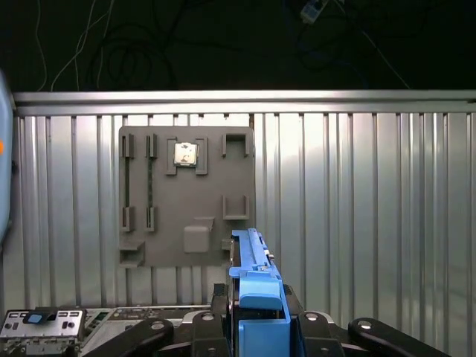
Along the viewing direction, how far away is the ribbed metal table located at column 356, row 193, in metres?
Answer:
around 0.469 metres
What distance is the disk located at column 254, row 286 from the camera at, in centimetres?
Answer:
around 12.2 centimetres
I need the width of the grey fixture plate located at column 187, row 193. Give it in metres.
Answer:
around 0.206 metres
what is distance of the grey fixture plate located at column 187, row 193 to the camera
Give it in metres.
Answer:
around 0.453 metres
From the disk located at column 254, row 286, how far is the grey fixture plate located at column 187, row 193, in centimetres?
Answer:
around 34.3 centimetres
